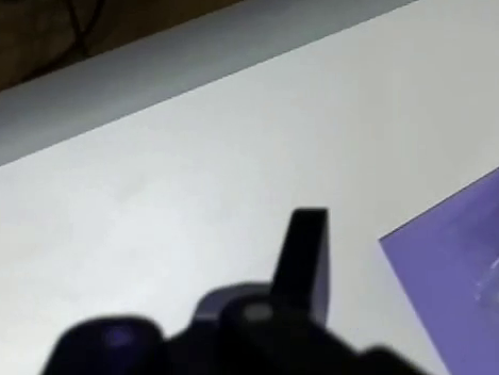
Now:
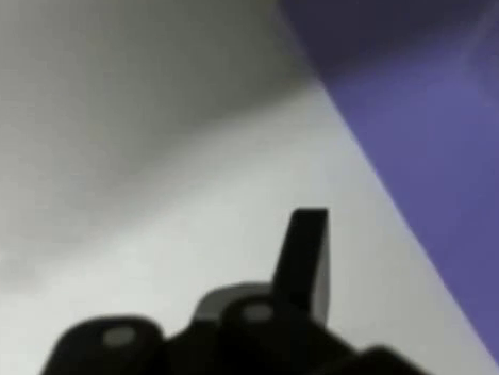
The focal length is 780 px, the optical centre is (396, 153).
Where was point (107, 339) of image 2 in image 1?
on the gripper
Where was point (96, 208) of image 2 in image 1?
hidden
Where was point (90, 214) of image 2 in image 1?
hidden
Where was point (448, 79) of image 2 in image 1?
[464, 278]
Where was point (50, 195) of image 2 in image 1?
hidden
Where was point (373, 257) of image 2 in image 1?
hidden
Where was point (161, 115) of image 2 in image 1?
hidden
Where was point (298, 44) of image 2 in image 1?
[389, 261]
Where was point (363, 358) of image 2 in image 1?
on the gripper
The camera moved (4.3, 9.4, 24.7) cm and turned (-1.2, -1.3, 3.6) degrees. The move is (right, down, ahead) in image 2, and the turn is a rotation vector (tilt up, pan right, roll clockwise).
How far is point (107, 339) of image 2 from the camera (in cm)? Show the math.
Same point in image 1: it moves with the camera, so can't triangulate
Depth by eye ≈ 10.5 cm
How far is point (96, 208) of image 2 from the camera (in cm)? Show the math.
Same point in image 1: hidden, so can't triangulate
Depth by eye ≈ 24.8 cm
